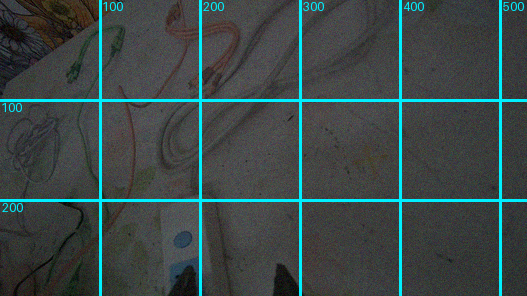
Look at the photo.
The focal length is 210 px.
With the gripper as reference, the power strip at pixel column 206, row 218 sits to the left.
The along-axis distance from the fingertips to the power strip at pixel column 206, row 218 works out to 0.086 m.
